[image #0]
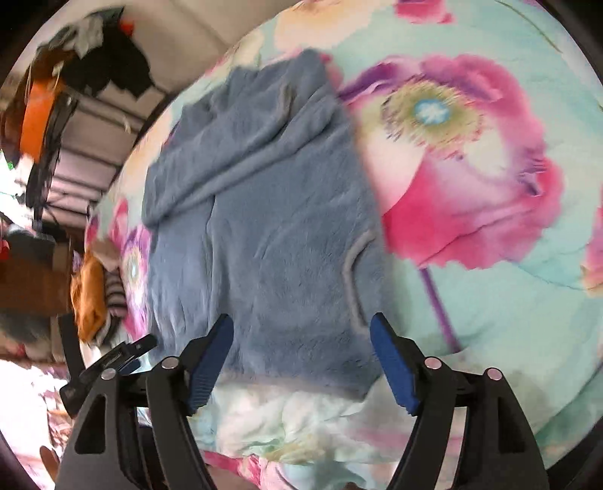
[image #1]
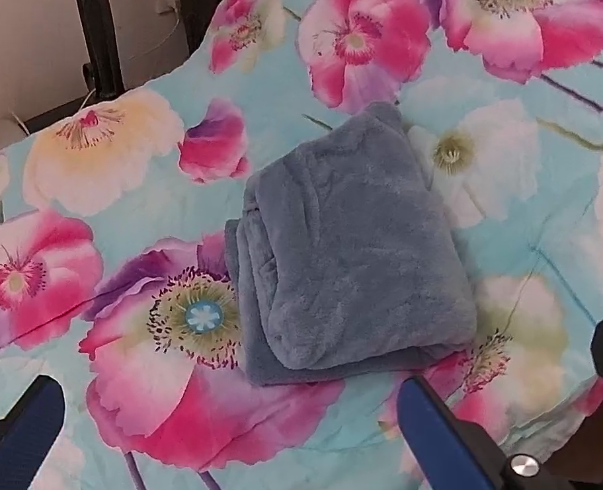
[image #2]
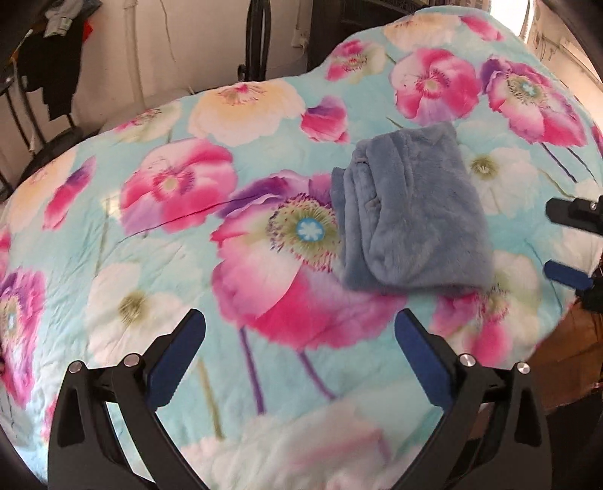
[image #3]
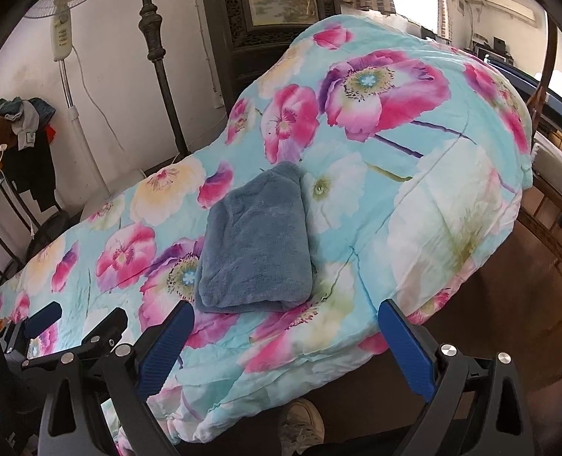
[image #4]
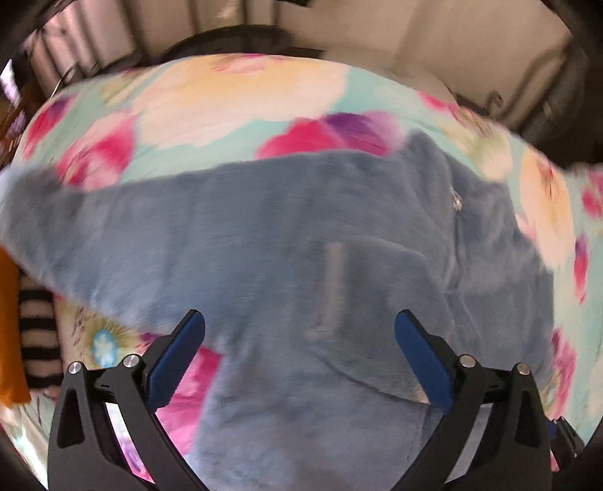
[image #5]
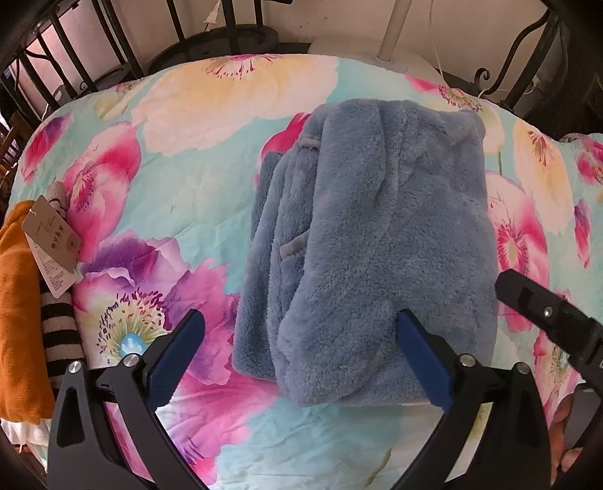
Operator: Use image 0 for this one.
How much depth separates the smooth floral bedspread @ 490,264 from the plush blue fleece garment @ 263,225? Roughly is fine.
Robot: 92 mm
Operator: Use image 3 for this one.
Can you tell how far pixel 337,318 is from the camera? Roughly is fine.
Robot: 230 mm
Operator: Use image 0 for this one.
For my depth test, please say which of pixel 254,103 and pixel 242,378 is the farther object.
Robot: Pixel 254,103
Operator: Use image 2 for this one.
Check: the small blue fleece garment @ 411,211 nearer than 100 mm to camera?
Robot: No
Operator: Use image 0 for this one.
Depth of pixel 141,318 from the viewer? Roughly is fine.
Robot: 337 mm
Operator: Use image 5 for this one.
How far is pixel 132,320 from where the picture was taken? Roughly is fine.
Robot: 154 mm
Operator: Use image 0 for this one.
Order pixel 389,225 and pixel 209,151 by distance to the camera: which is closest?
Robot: Pixel 389,225
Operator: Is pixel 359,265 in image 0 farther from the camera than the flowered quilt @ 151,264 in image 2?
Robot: No
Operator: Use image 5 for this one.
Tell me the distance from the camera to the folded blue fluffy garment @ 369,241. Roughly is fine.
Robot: 109 mm
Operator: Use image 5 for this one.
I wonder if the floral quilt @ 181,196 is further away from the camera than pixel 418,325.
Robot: Yes
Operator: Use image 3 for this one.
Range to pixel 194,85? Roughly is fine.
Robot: 857 mm
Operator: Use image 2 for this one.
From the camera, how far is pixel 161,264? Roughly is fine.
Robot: 236 mm
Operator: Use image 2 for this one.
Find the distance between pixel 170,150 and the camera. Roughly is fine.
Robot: 331 mm
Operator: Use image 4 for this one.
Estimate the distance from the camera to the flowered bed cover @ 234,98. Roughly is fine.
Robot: 220 mm
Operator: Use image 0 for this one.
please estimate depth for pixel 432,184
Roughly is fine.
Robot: 151 mm
